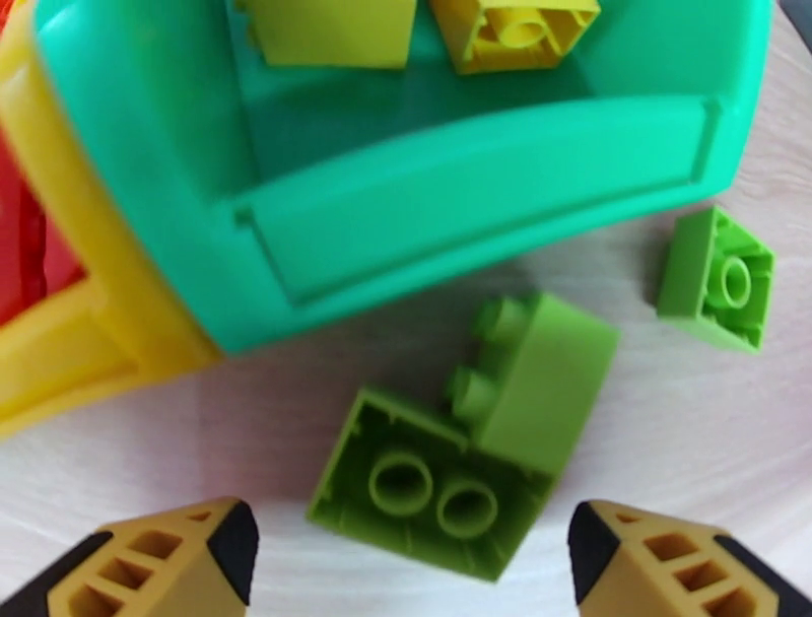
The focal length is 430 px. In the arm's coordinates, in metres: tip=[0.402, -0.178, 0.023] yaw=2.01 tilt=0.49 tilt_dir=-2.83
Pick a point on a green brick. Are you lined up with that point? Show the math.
Green brick: pixel (407, 487)
Going straight down, the gripper lands at: (420, 525)
Gap right in the picture ≈ -0.003 m
Gap up in the picture ≈ 0.010 m
Picture right, in the arm's axes = (cos(yaw), sin(yaw)) = (cos(2.01), sin(2.01)) = (-0.425, 0.905)
Picture up, in the arm's axes = (-sin(yaw), cos(yaw)) = (-0.905, -0.425)
Move = gap right × picture right + gap up × picture up = -0.003 × (-0.425, 0.905) + 0.010 × (-0.905, -0.425) = (-0.008, -0.007) m
New position = tip + move = (0.402, -0.178) + (-0.008, -0.007) = (0.394, -0.185) m
Distance to move = √((-0.008)² + (-0.007)²) = 0.011 m
Lined up (within 0.02 m)? 0.011 < 0.02, so yes
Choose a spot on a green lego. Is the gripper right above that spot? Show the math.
Green lego: pixel (526, 401)
Going straight down, the gripper lands at: (420, 525)
Gap right in the picture ≈ 0.018 m
Gap up in the picture ≈ 0.033 m
Picture right, in the arm's axes = (cos(yaw), sin(yaw)) = (cos(2.01), sin(2.01)) = (-0.425, 0.905)
Picture up, in the arm's axes = (-sin(yaw), cos(yaw)) = (-0.905, -0.425)
Move = gap right × picture right + gap up × picture up = 0.018 × (-0.425, 0.905) + 0.033 × (-0.905, -0.425) = (-0.038, 0.002) m
New position = tip + move = (0.402, -0.178) + (-0.038, 0.002) = (0.364, -0.176) m
Distance to move = √((-0.038)² + 0.002²) = 0.038 m
Lined up (within 0.02 m)? 0.038 ≥ 0.02, so no
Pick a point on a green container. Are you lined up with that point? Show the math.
Green container: pixel (294, 198)
Going straight down, the gripper lands at: (420, 525)
Gap right in the picture ≈ -0.021 m
Gap up in the picture ≈ 0.064 m
Picture right, in the arm's axes = (cos(yaw), sin(yaw)) = (cos(2.01), sin(2.01)) = (-0.425, 0.905)
Picture up, in the arm's axes = (-sin(yaw), cos(yaw)) = (-0.905, -0.425)
Move = gap right × picture right + gap up × picture up = -0.021 × (-0.425, 0.905) + 0.064 × (-0.905, -0.425) = (-0.049, -0.046) m
New position = tip + move = (0.402, -0.178) + (-0.049, -0.046) = (0.353, -0.224) m
Distance to move = √((-0.049)² + (-0.046)²) = 0.067 m
Lined up (within 0.02 m)? 0.067 ≥ 0.02, so no
